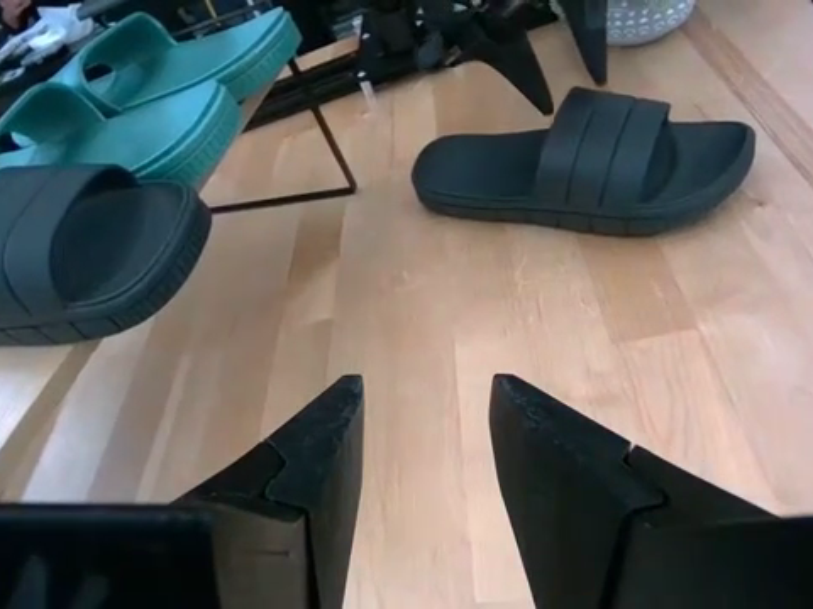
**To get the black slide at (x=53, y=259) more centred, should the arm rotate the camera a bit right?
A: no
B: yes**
A: no

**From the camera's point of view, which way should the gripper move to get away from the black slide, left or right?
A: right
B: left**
A: right

